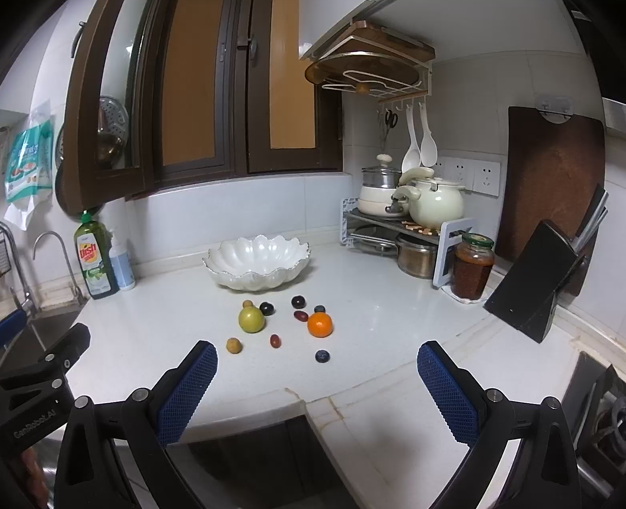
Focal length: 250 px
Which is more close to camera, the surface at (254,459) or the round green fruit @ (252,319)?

the surface at (254,459)

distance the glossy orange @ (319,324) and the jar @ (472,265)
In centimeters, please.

36.2 centimeters

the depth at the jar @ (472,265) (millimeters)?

465 millimeters

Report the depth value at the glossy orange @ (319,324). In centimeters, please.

40.5 centimeters

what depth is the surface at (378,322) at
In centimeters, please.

44.9 centimeters

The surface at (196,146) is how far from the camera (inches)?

29.6 inches

